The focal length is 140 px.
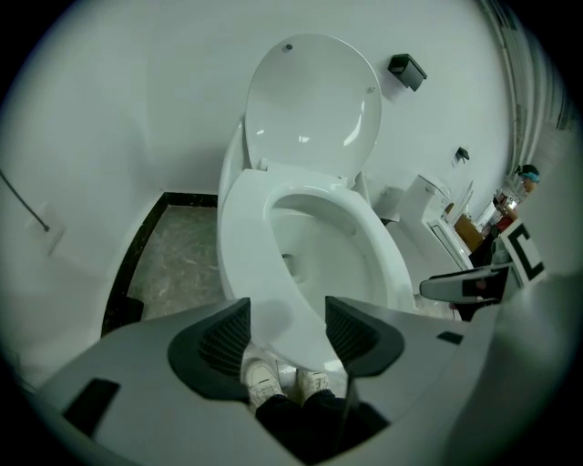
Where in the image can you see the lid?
[314, 101]

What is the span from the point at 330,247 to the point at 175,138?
81.7 centimetres

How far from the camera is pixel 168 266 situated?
47.5cm

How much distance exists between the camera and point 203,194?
703mm

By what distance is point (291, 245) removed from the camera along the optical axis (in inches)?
18.07

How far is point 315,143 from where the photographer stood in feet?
1.06

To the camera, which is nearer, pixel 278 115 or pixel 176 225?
pixel 278 115

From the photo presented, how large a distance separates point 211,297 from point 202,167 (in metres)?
0.61

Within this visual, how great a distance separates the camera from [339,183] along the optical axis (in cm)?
37.3

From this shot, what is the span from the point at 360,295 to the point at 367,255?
0.350ft

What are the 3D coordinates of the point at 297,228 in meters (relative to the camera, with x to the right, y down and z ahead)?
(0.025, -0.008, 0.419)

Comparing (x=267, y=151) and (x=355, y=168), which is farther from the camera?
(x=355, y=168)

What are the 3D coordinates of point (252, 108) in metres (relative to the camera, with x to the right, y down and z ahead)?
(-0.081, -0.274, 0.239)

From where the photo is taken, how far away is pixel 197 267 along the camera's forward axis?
51.8cm

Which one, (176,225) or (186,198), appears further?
(186,198)

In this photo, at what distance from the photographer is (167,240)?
546 mm

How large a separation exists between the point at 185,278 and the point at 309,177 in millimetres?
599

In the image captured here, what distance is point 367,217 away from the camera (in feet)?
1.03
